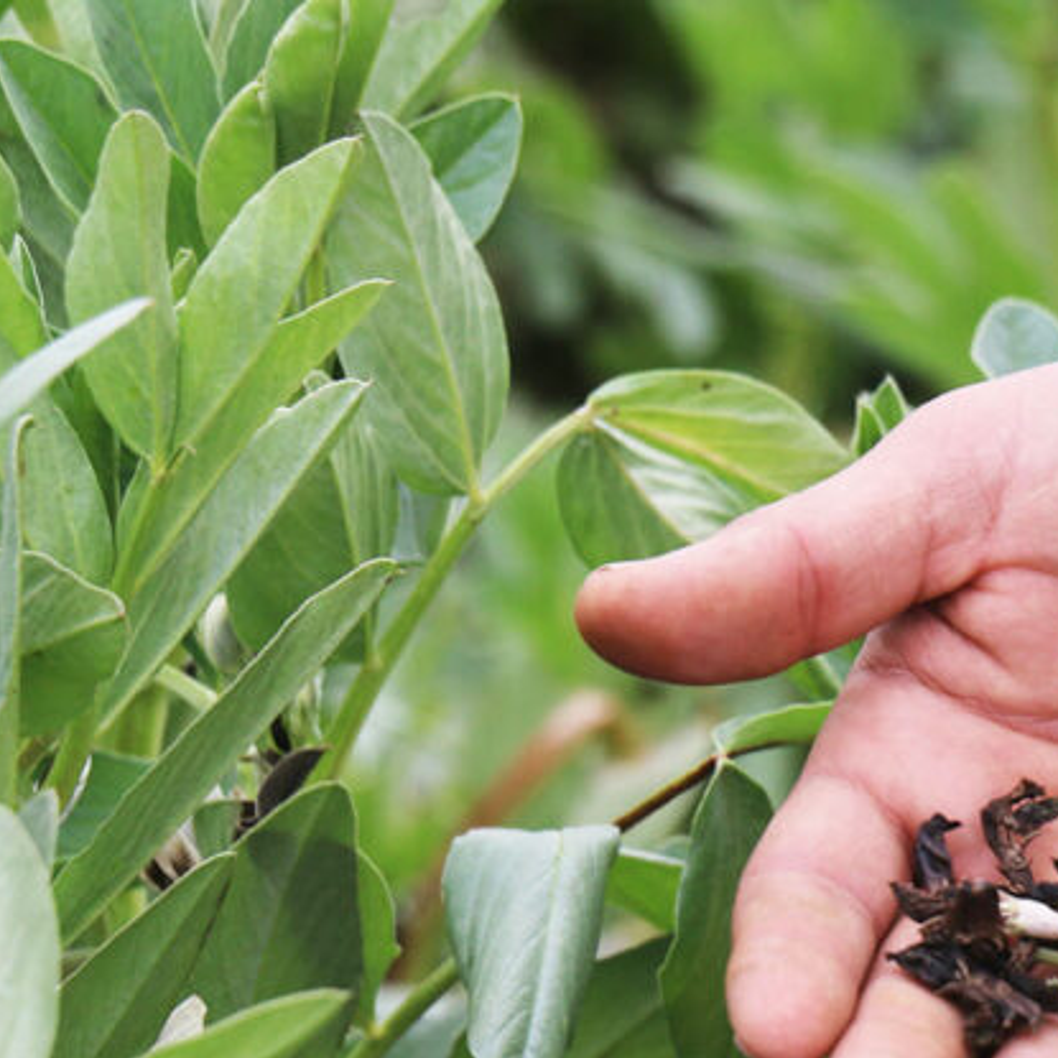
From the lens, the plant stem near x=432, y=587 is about 0.591 m away.
